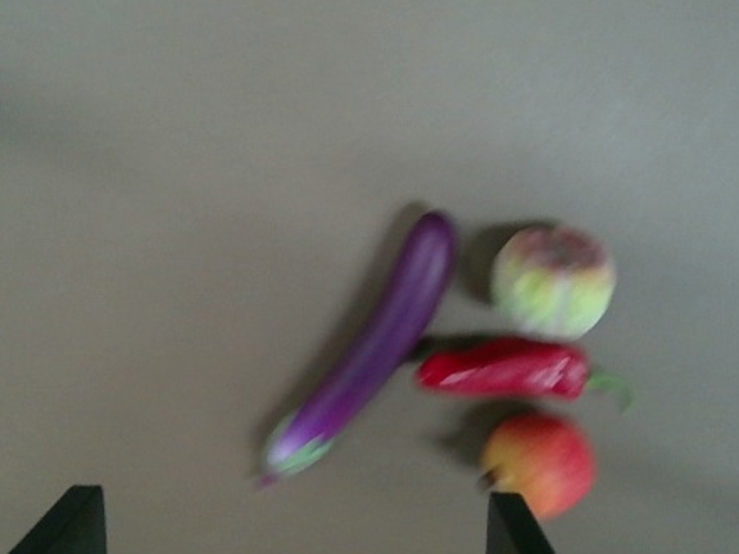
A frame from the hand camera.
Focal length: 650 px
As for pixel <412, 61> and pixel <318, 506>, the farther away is pixel <318, 506>.
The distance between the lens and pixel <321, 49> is 0.401 metres.
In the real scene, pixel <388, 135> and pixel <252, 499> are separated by 0.305 metres, point to point.
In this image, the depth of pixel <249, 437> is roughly 0.496 metres.
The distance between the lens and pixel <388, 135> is 0.427 metres.
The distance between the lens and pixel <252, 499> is 0.517 metres.
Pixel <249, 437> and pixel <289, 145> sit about 0.226 metres from each other.
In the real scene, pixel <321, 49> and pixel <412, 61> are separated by 0.058 metres, point to point.
